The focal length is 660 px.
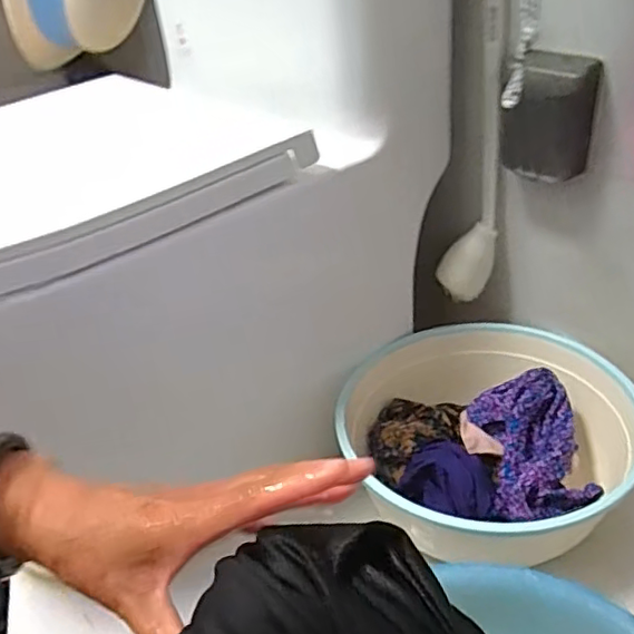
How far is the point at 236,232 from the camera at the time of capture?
0.66 metres

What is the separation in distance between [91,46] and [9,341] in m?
0.76

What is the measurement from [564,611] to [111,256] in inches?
19.39

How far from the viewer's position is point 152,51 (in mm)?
1180

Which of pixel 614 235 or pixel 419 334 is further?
pixel 419 334

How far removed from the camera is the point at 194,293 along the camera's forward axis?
2.106ft

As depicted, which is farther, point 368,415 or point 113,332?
point 368,415

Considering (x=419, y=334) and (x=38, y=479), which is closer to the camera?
(x=38, y=479)

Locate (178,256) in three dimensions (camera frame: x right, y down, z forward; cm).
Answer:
(-12.3, -5.2, 62.0)

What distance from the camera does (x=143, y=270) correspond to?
1.979 ft

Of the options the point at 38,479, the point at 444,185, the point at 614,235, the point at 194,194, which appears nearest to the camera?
the point at 38,479

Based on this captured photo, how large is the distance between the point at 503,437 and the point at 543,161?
326 mm

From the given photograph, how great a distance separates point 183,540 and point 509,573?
0.37m

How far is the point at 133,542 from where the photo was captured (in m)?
0.31

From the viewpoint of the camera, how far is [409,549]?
308mm

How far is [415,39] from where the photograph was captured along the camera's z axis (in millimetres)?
825

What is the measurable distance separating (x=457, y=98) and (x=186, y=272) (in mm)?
410

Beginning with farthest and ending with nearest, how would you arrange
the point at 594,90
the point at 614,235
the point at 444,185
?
the point at 444,185 → the point at 614,235 → the point at 594,90

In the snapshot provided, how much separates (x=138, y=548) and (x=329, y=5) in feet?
2.46

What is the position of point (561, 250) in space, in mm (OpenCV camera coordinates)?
(309, -84, 816)

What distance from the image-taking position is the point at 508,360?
0.89m

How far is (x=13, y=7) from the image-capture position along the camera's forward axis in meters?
1.10

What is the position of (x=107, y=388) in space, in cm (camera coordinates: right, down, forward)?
(-19.4, 6.9, 63.2)
